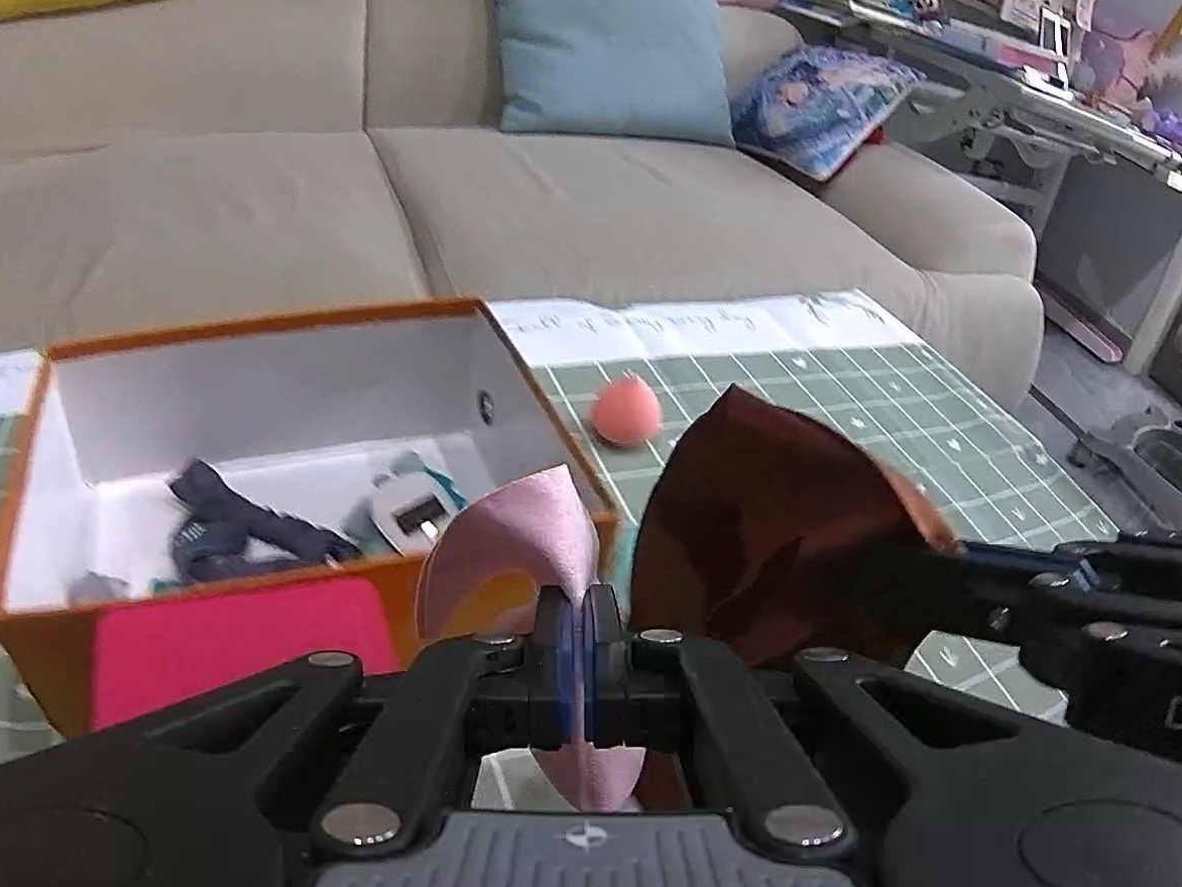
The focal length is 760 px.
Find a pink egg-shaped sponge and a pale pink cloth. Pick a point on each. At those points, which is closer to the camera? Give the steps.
Pink egg-shaped sponge: at (624, 413), depth: about 55.8 cm
Pale pink cloth: at (529, 527), depth: about 14.7 cm
Compare the depths: 14.7 < 55.8
Closer to the camera: pale pink cloth
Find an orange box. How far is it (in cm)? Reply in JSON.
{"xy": [300, 409], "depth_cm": 48.2}
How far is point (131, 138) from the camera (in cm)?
102.9
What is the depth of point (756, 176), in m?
1.196
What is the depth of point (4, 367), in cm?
52.7
